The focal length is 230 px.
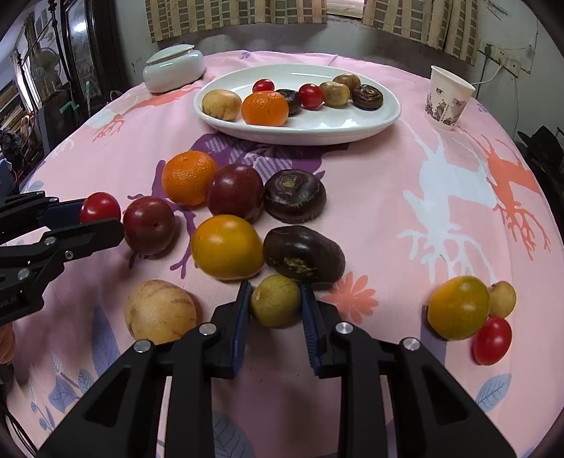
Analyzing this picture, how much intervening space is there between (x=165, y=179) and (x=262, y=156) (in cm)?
9.0

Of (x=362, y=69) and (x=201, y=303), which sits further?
(x=362, y=69)

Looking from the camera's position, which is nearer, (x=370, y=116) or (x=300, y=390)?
(x=300, y=390)

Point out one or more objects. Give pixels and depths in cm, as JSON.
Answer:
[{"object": "small yellow-green round fruit", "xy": [275, 300], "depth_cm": 10.3}, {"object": "dark brown oblong fruit", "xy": [303, 260], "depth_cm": 10.5}]

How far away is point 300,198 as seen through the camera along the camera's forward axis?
144mm

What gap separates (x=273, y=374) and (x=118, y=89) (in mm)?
1709

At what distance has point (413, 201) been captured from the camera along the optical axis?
0.164 m

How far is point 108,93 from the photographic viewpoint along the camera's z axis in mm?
918

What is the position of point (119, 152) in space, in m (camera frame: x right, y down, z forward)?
(-0.211, -0.100, 0.225)

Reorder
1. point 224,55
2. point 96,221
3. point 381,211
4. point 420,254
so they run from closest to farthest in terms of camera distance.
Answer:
point 96,221 → point 420,254 → point 381,211 → point 224,55

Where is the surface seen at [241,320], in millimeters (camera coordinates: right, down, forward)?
(-17, 38, 87)

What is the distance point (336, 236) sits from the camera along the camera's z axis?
14.8 cm

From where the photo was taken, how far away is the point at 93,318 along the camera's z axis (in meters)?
0.111

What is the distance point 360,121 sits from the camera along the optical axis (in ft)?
0.760

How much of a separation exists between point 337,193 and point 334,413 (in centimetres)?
15.1

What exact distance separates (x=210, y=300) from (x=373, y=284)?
99mm

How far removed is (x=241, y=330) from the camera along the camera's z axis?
0.084 metres

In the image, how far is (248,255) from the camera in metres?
0.117
